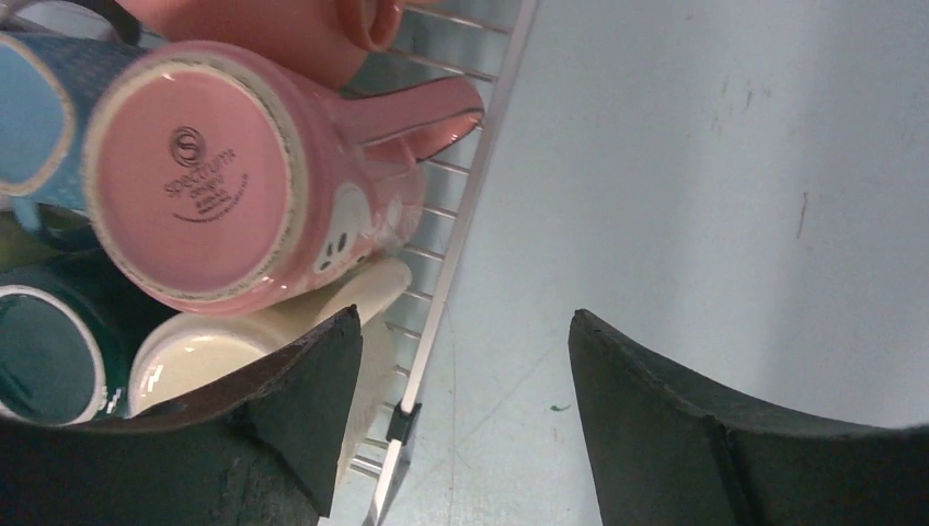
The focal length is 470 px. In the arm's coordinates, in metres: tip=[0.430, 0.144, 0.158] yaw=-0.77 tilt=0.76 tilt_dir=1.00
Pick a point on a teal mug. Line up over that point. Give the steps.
Teal mug: pixel (59, 70)
Spot straight below the gripper: (508, 255)
Error right in the image ≈ -0.140 m
Error up in the image ≈ 0.079 m
Image right, in the arm's axes = (cos(yaw), sin(yaw)) = (cos(-0.77), sin(-0.77)) = (0.718, -0.696)
Image up, in the arm's axes = (-sin(yaw), cos(yaw)) = (0.696, 0.718)
Move = error right * image right + error up * image up = -0.140 * (0.718, -0.696) + 0.079 * (0.696, 0.718) = (-0.046, 0.154) m
New position = tip + move = (0.430, 0.144) + (-0.046, 0.154) = (0.384, 0.298) m
Distance to move = sqrt((-0.046)^2 + 0.154^2) = 0.161 m
Already lined up (within 0.02 m)? 0.161 >= 0.02, so no
